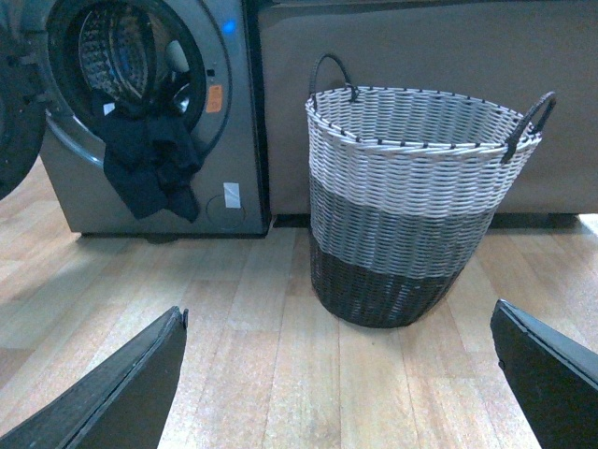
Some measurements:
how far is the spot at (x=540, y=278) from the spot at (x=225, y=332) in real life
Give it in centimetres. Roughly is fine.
Around 80 centimetres.
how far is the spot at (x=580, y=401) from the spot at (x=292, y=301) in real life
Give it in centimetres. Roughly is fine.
Around 84 centimetres.
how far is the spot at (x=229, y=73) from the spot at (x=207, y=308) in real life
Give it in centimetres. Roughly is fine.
Around 55 centimetres.
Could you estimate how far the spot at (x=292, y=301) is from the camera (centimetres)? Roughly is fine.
Around 89 centimetres.
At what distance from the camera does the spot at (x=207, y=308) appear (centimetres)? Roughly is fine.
Around 88 centimetres.
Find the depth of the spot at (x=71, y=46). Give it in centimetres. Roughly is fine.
Around 86 centimetres.
